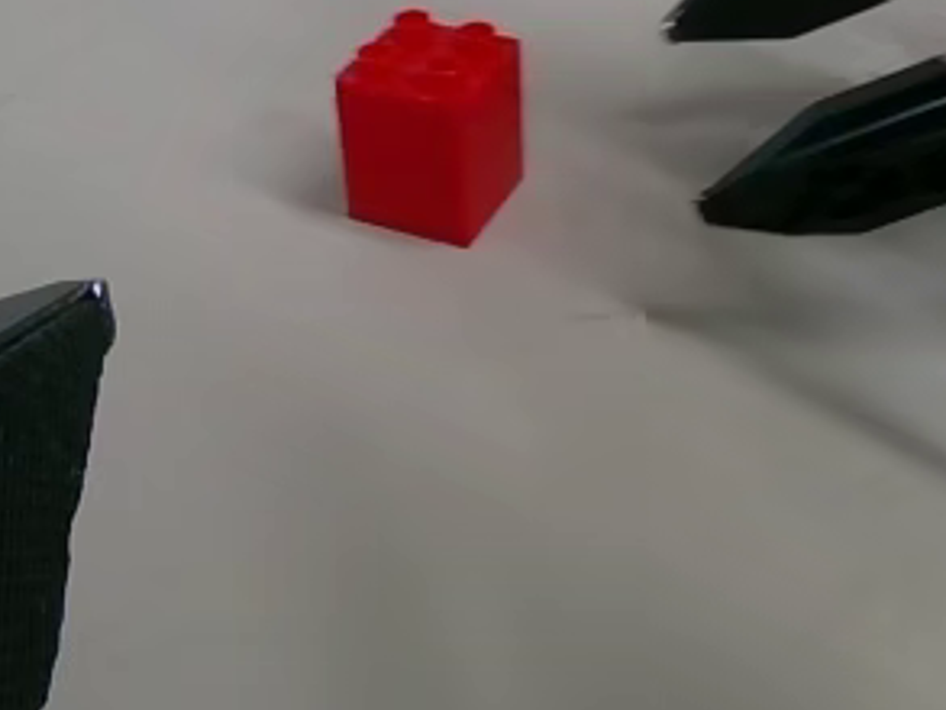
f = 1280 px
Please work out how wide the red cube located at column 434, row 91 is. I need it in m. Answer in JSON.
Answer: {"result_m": 0.040}
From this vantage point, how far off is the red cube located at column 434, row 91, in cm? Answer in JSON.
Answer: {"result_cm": 26.0}
